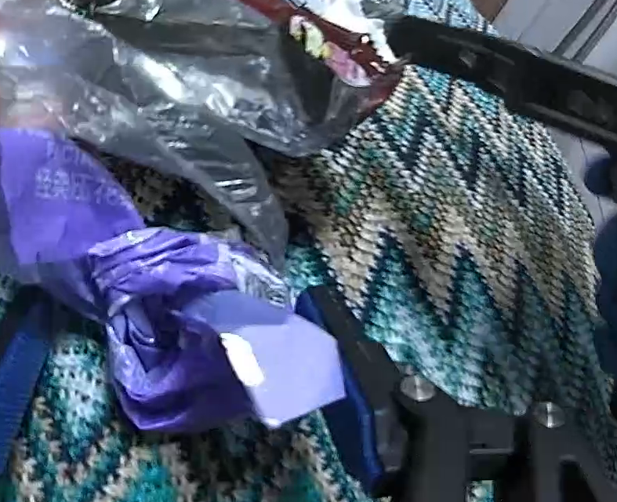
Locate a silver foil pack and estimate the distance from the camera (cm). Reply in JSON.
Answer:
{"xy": [221, 78], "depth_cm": 11.7}

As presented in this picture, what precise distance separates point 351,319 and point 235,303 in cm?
2.8

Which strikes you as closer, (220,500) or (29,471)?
(29,471)

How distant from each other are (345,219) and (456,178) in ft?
0.275

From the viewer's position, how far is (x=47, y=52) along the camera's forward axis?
95mm

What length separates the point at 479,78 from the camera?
0.158 m

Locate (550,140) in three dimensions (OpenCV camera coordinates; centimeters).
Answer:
(18.6, -7.1, 32.2)

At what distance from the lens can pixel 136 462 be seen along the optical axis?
11.1cm

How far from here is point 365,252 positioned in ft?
0.601

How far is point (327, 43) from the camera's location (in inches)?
5.37

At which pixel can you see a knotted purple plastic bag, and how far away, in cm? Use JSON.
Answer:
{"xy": [64, 204], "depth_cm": 9.0}

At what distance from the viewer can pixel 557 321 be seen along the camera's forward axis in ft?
0.732

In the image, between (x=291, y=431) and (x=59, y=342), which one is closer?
(x=59, y=342)

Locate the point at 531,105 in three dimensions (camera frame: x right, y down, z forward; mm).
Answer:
(71, -40, 132)

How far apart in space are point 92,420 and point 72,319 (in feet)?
0.094

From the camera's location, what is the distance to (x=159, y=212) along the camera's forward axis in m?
0.147

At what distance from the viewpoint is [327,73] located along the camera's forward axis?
13.3 cm
